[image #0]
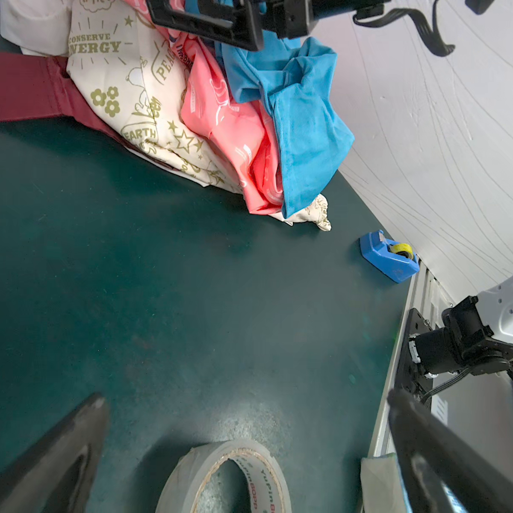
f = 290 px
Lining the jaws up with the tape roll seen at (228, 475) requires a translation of 1.6 centimeters left and 18.7 centimeters down.
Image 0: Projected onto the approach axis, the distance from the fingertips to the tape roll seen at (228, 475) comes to 8.1 centimeters.
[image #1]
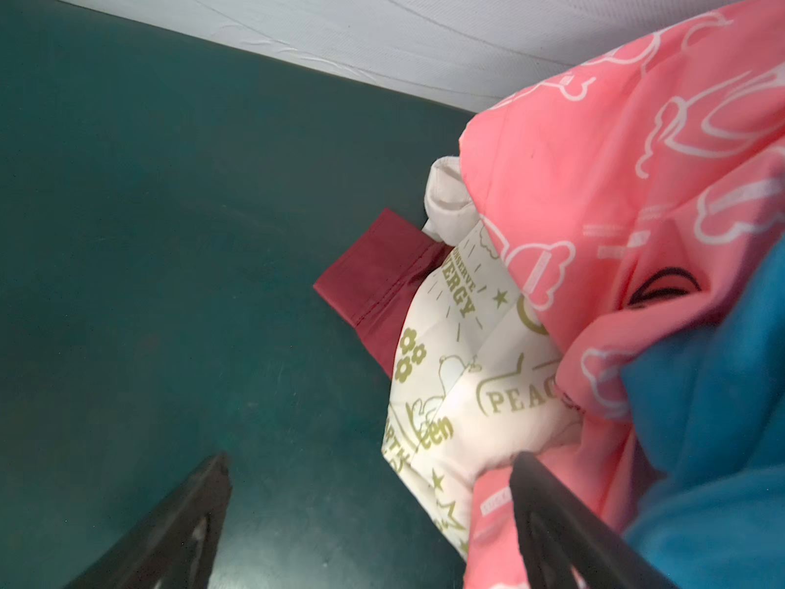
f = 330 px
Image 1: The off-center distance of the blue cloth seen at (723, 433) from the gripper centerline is 10.7 centimeters right.
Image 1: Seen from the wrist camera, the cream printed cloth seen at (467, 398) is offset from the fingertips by 6.2 centimeters right.
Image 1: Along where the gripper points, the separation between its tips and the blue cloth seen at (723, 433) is 0.5 centimeters.
